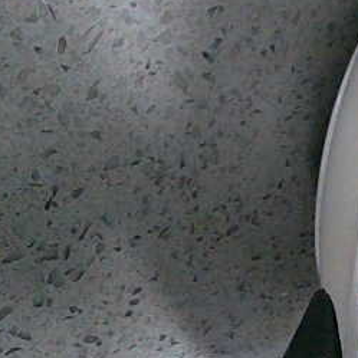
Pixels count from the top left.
Need the closer of the spot at <116, 142> and the spot at <352, 349> to the camera.
the spot at <352, 349>
At what distance from the camera does the spot at <49, 261> appear? Roughly is fine.
around 10 centimetres
Find the distance between the spot at <269, 73> and the camera. Roughly is fine.
around 12 centimetres
whats closer to the camera the spot at <294, 125> or the spot at <326, 301>
the spot at <326, 301>
depth from camera for the spot at <141, 314>
Roughly is fine.
around 12 centimetres
I need the actual distance from the spot at <326, 301> to the spot at <116, 142>, not the on-screen one. Roughly is fine.
around 5 centimetres
Kindly provide the distance between the spot at <141, 314> and the spot at <269, 73>. Roughly is fine.
around 6 centimetres
